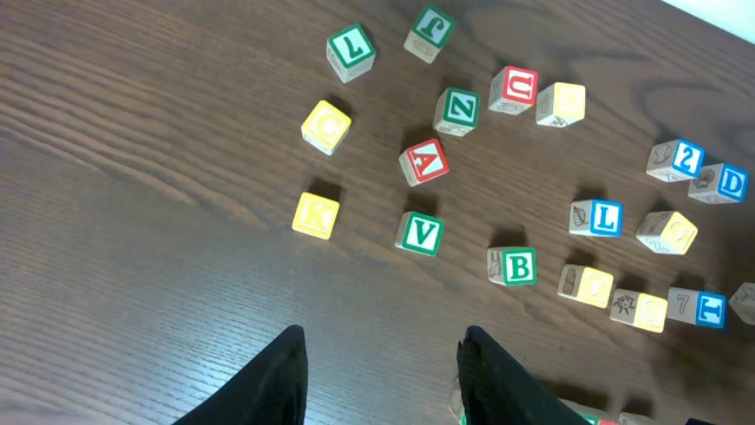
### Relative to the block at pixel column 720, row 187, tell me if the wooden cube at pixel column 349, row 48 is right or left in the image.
left

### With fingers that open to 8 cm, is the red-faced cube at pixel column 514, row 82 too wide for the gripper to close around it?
Nope

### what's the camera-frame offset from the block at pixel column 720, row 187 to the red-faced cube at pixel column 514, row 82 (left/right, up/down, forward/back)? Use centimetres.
left: 20; up: 9; back: 3

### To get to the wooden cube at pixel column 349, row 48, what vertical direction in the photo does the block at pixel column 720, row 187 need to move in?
up

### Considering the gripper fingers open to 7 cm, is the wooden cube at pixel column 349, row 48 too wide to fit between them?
Nope

